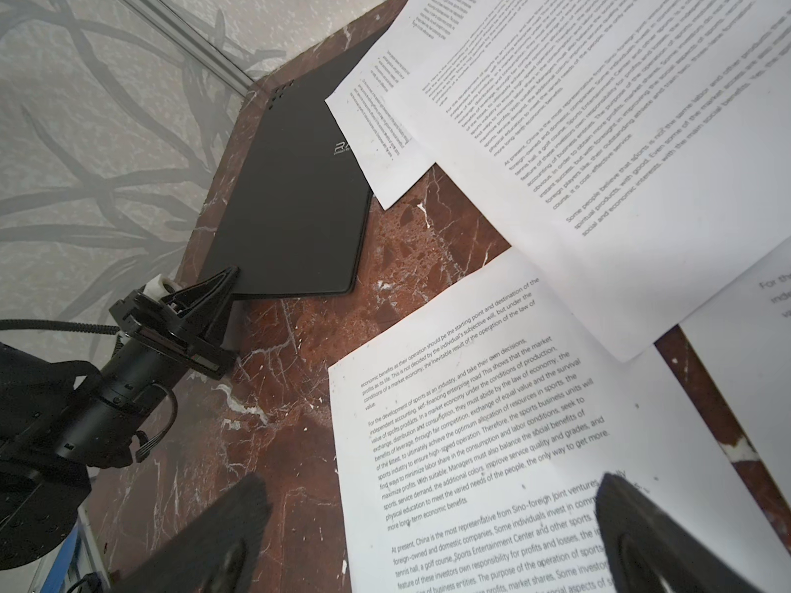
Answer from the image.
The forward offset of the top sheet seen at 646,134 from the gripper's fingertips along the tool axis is 14.2cm.
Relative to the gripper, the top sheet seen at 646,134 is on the right.
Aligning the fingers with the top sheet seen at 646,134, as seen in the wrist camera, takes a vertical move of 8.0cm up.
